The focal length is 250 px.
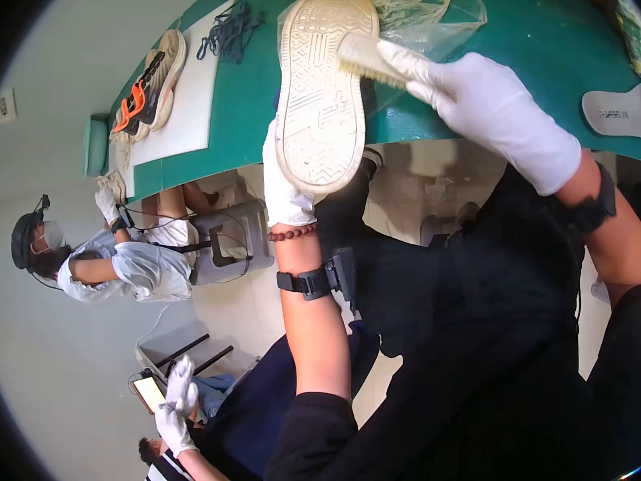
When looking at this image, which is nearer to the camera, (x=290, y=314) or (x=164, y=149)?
(x=290, y=314)

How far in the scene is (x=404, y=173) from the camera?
93.3 centimetres

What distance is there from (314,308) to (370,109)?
257mm

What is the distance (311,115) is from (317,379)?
30.7 centimetres

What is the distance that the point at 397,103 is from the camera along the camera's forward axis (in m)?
0.251

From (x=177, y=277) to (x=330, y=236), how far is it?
637 millimetres

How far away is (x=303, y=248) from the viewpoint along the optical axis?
29.8cm

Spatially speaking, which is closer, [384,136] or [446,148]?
[384,136]

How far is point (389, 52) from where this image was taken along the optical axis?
6.54 inches

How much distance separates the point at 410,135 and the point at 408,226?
769 millimetres

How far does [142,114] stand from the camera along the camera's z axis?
408 mm

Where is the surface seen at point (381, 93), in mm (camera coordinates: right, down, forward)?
(71, -180, 254)

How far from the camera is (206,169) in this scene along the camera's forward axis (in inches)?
17.14

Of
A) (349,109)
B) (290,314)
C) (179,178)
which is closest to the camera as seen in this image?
(349,109)

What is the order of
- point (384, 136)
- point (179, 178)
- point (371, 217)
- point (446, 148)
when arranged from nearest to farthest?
point (384, 136) → point (179, 178) → point (446, 148) → point (371, 217)

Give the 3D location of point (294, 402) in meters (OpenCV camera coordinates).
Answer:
(-0.039, 0.216, 0.276)

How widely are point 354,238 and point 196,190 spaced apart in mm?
839

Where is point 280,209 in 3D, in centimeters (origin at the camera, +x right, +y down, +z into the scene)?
(-4.7, -3.6, 28.2)

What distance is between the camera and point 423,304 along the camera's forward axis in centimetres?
38.8

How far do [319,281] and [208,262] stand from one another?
848 millimetres

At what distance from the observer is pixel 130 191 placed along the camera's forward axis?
2.247ft

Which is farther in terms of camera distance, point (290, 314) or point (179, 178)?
point (179, 178)

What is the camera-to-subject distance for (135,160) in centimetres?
61.9
